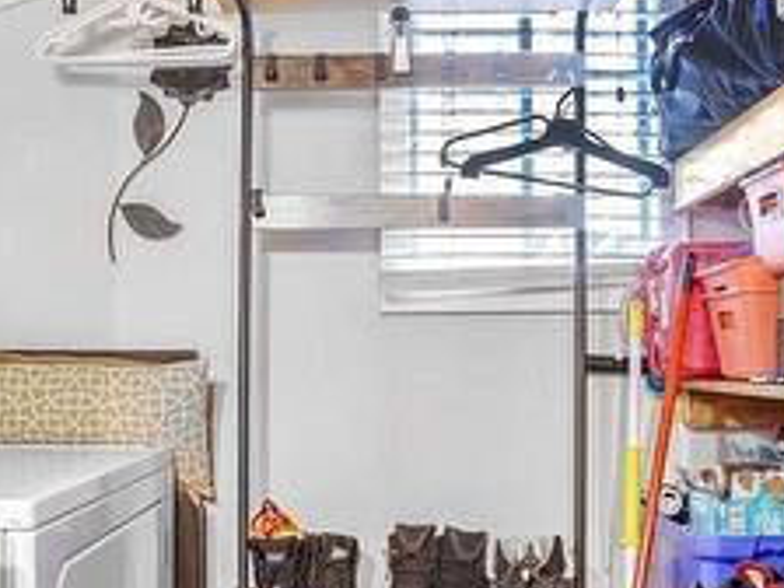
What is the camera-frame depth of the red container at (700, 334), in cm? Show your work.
Edge pixels: (690, 239), (690, 380)
Physical span across the view ~ 27.7 cm
Span in pixels = 380 - 239 = 141 px
Focal length ~ 1010 px
Depth = focal length * physical span / span in pixels = 1010 * 27.7 / 141 = 198.4 cm
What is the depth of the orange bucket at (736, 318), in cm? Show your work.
Edge pixels: (735, 258), (759, 381)
Physical span across the view ~ 22.4 cm
Span in pixels = sqrt((759 - 735)**2 + (381 - 258)**2) = 125 px
Depth = focal length * physical span / span in pixels = 1010 * 22.4 / 125 = 181.0 cm
